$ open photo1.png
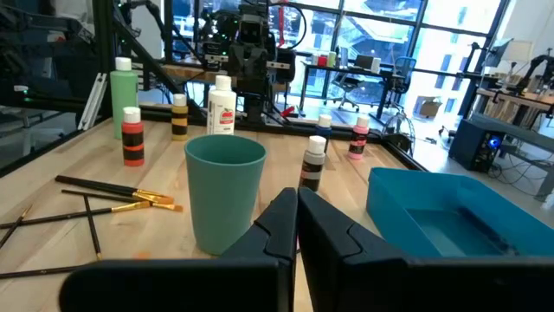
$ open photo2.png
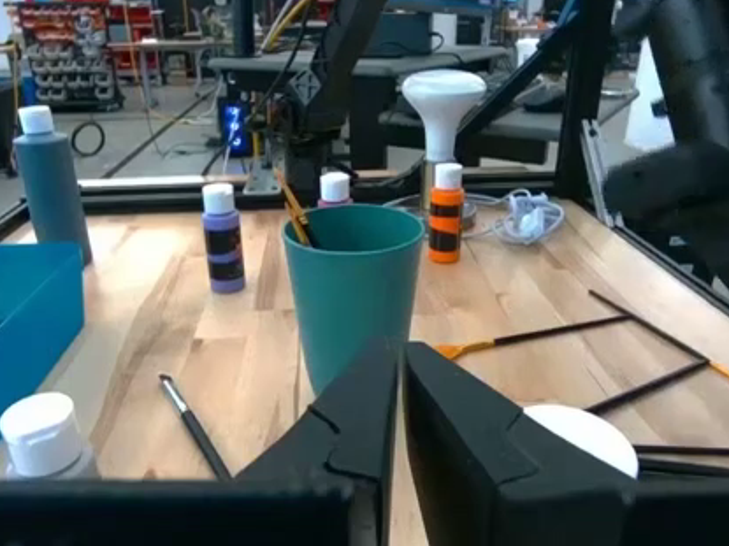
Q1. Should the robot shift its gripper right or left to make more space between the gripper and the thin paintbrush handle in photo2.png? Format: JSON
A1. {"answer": "left"}

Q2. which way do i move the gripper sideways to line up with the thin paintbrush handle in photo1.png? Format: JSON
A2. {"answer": "left"}

